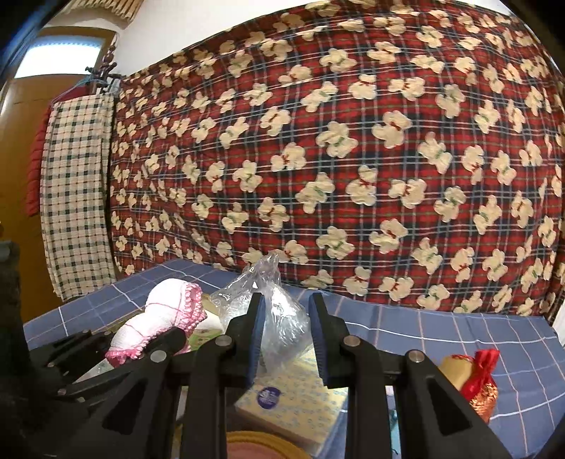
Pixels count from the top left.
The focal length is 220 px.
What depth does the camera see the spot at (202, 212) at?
The spot at (202, 212) sits 54.3 cm from the camera.
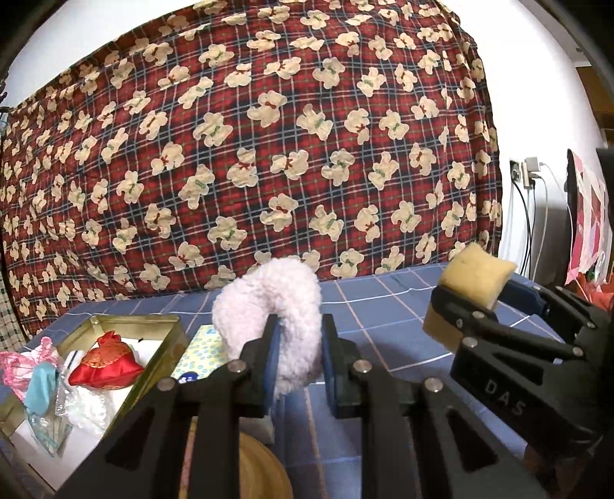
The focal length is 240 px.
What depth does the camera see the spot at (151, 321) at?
The spot at (151, 321) sits 28.0 cm from the camera.
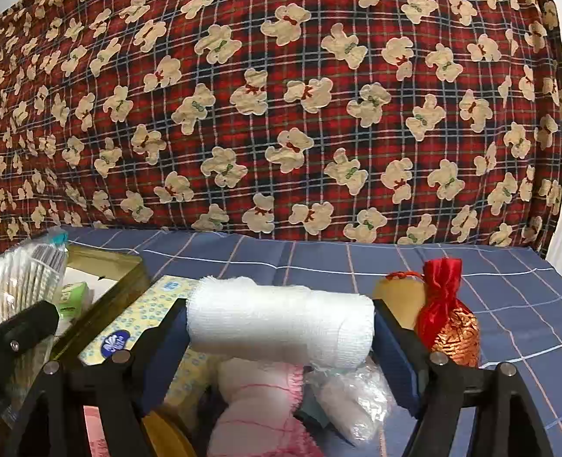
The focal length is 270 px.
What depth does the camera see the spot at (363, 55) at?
The spot at (363, 55) sits 33.7 cm from the camera.
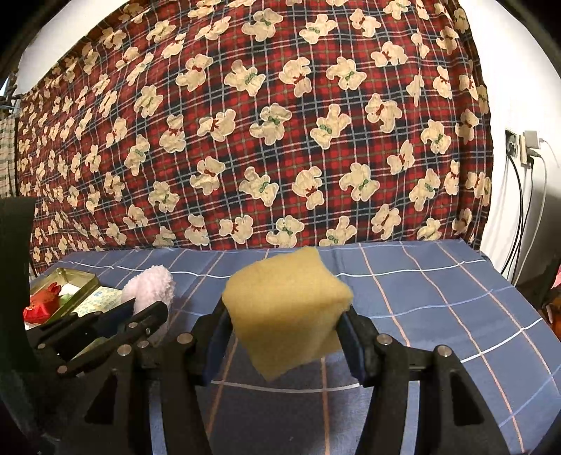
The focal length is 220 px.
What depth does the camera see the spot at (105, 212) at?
The spot at (105, 212) sits 39.6 cm from the camera.
